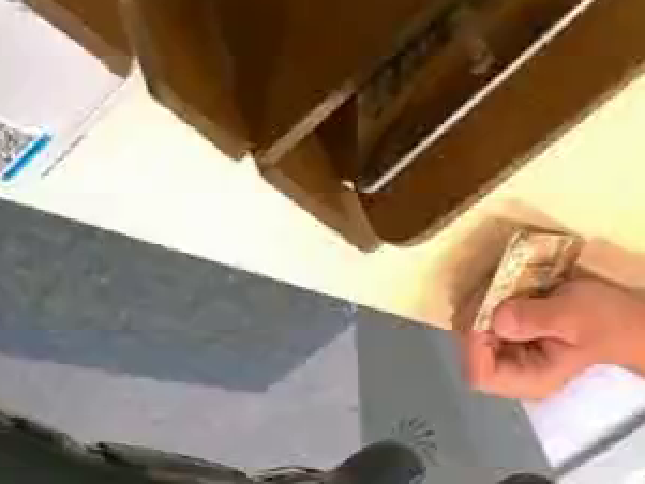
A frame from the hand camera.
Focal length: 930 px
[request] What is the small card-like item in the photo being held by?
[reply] It is being held in a person's hand.
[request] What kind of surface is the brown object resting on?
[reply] A pale, cream-coloured tabletop or counter
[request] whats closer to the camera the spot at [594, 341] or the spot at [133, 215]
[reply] The spot at [133, 215]
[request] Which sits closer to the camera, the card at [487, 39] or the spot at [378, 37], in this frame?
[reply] The card at [487, 39]
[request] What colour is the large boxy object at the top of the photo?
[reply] The large boxy object is brown.
